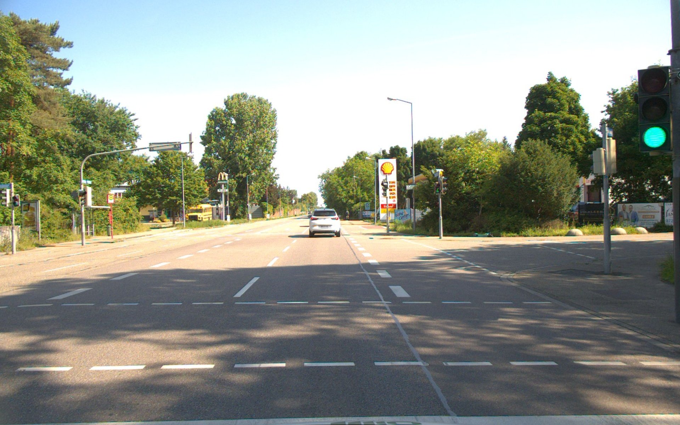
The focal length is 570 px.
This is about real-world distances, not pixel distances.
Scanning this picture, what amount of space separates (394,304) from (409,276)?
4127 millimetres

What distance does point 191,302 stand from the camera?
32.7 ft

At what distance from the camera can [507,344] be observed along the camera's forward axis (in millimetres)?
6729

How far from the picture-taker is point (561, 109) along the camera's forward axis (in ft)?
125

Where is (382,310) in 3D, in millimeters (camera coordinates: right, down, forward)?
(576, 1508, 8911)

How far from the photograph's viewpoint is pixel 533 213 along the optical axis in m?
32.7

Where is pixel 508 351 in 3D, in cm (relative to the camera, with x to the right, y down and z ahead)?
(184, 154, 645)

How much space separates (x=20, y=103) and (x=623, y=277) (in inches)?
1449

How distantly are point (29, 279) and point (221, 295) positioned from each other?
7.14m

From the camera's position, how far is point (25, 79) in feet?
121

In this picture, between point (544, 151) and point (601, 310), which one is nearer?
point (601, 310)

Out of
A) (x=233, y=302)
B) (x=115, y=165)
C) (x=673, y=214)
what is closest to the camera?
(x=233, y=302)

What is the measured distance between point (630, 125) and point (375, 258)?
23.6m

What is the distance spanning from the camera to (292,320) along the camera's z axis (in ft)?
27.0

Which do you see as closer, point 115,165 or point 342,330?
point 342,330

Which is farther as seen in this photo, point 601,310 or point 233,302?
point 233,302

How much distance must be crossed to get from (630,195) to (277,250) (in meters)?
24.1

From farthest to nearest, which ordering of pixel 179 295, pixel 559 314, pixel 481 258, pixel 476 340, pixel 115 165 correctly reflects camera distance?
pixel 115 165 → pixel 481 258 → pixel 179 295 → pixel 559 314 → pixel 476 340

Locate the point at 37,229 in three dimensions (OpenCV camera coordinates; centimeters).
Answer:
(-2038, 129, 3783)

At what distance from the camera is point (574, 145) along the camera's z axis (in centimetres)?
3659

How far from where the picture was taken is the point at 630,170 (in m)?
34.8

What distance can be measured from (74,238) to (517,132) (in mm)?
32703

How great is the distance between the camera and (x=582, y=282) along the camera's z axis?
12.6 meters
